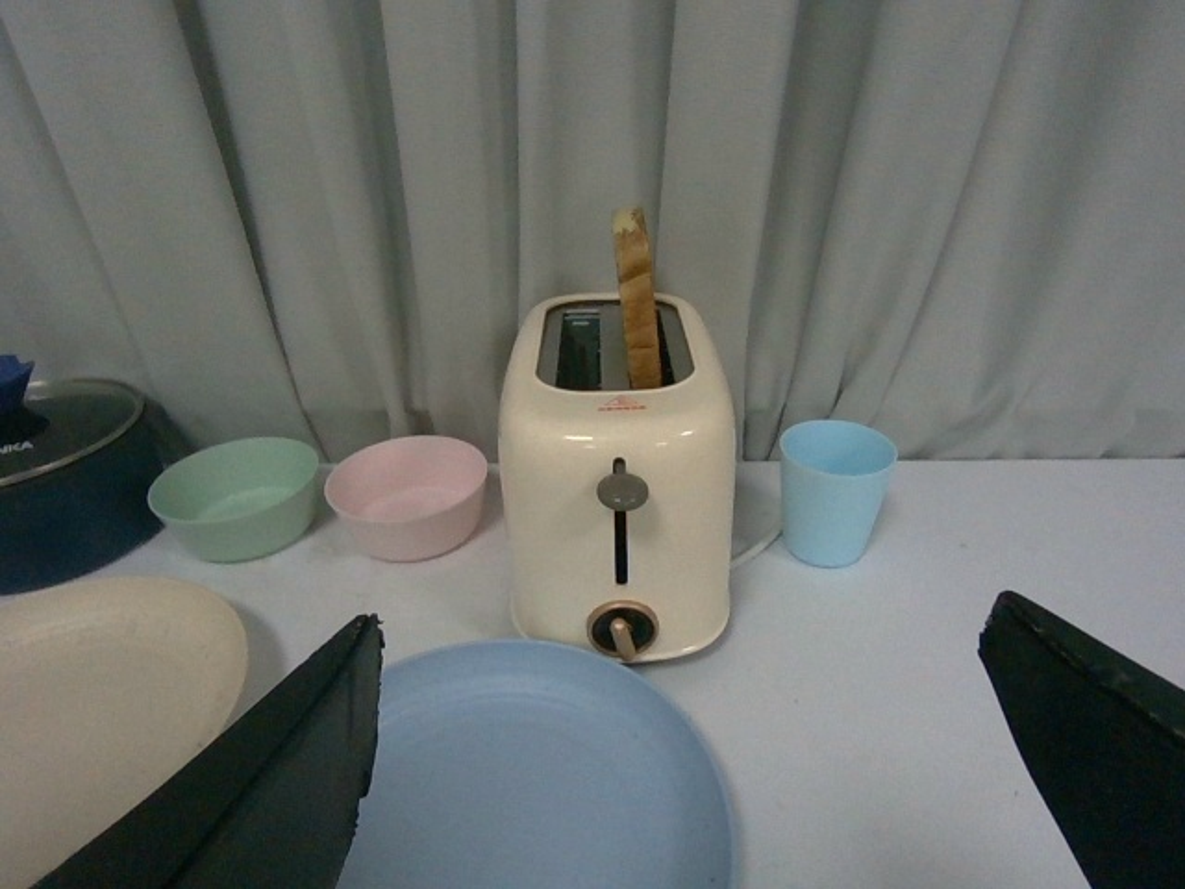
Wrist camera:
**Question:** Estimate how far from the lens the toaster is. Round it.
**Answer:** about 35 cm

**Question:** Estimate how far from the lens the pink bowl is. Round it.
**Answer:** about 58 cm

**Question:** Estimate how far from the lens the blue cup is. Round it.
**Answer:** about 48 cm

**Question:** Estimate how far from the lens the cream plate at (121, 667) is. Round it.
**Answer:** about 43 cm

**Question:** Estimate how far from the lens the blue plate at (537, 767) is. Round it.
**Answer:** about 37 cm

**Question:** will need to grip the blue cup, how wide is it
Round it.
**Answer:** about 6 cm

